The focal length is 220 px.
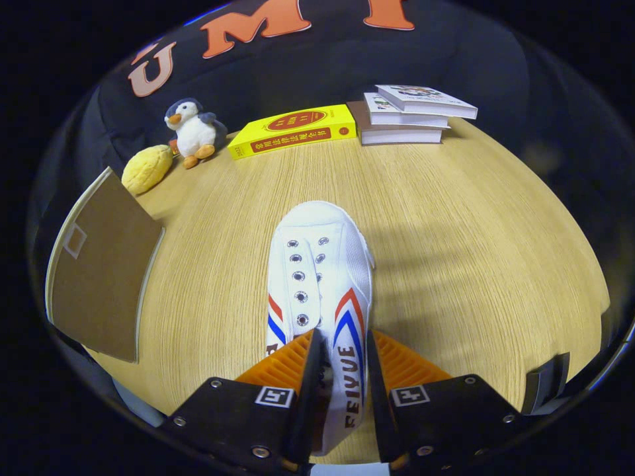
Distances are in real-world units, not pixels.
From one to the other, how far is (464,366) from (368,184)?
10.41 inches

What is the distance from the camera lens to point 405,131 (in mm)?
319

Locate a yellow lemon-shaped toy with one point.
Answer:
[146, 168]

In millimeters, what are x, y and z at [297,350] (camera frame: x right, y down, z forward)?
(-13, 75, 112)

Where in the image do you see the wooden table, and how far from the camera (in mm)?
(474, 265), 169 mm

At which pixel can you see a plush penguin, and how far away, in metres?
(193,132), 0.409 metres

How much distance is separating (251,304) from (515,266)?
27.5 cm

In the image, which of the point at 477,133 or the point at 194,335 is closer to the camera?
the point at 194,335

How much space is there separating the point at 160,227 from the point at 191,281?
0.159 m

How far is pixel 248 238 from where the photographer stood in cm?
25.4

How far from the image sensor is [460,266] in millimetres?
172

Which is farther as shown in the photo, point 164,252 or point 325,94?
point 325,94

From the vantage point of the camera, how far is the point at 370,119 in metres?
0.333

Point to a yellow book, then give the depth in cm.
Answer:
(292, 131), 36.9 cm

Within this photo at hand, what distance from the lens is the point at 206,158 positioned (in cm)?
47.6

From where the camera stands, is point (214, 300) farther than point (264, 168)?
No

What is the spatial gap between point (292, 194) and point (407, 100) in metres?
0.266

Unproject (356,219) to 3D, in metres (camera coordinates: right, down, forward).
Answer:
(0.043, -0.023, 0.238)

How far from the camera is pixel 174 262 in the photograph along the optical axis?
0.840 feet

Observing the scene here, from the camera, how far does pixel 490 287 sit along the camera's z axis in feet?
0.488

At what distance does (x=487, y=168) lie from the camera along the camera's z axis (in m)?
0.262
